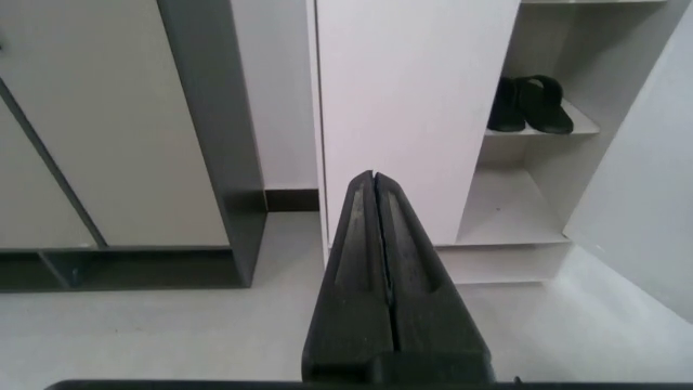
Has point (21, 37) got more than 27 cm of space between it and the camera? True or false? True
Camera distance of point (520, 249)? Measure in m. 0.765 m
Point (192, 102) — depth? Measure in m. 0.513 m
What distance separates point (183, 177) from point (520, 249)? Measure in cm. 67.7 cm
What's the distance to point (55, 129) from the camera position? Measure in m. 0.543 m
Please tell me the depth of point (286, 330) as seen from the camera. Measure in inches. 28.1 in
